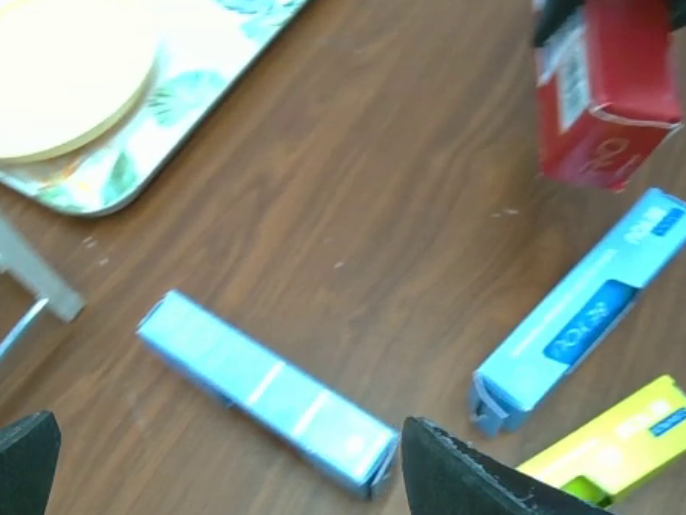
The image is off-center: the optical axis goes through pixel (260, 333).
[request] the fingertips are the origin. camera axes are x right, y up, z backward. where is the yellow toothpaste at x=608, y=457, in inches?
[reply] [6.8, -1.3, -5.1]
